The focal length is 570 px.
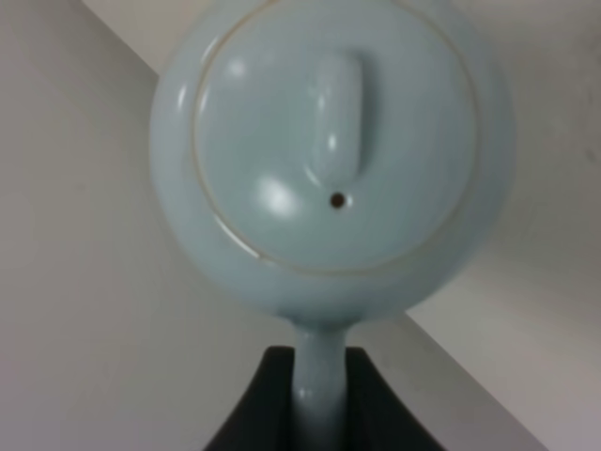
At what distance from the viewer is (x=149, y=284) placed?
35.5 centimetres

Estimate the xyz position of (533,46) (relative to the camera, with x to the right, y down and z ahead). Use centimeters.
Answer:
(8.0, -6.0, 19.8)

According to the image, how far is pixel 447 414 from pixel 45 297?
0.253 m

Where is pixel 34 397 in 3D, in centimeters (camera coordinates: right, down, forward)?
(-14.7, 9.7, 31.9)

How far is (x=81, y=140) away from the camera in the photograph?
0.395m

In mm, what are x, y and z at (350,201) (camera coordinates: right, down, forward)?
(8, -3, 93)

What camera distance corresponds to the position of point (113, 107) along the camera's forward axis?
0.412m

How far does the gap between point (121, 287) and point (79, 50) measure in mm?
195

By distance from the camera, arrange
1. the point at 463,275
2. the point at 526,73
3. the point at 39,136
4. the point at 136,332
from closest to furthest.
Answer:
the point at 526,73 → the point at 463,275 → the point at 136,332 → the point at 39,136

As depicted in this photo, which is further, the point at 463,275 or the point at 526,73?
the point at 463,275

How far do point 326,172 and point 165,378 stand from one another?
272 millimetres

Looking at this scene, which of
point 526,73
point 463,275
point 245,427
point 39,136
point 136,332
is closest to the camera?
point 245,427

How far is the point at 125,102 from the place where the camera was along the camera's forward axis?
16.34 inches

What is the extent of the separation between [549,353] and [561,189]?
0.337 ft

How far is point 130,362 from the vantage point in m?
0.333

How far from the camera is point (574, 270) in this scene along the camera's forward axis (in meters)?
0.243

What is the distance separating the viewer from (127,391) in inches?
12.83

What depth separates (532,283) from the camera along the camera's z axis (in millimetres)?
266

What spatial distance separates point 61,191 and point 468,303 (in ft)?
0.863

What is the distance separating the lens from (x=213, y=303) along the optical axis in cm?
35.6

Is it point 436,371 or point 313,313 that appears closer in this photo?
point 313,313

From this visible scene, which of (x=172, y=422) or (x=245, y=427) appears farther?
(x=172, y=422)

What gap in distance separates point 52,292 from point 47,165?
0.295 ft
